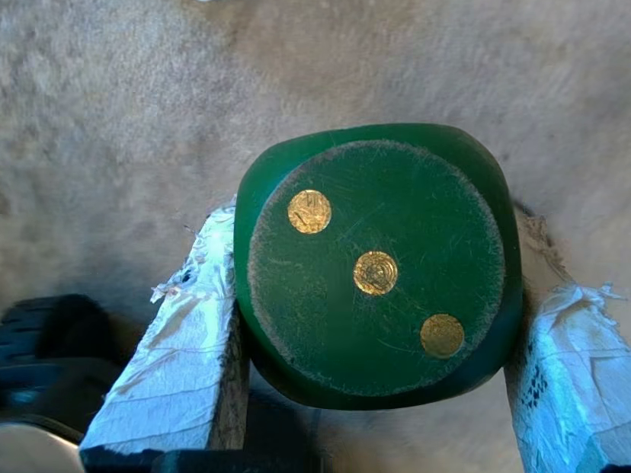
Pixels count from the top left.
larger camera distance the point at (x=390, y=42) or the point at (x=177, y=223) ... the point at (x=177, y=223)
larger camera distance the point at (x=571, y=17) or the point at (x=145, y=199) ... the point at (x=145, y=199)
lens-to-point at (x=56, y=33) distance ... 47.3cm
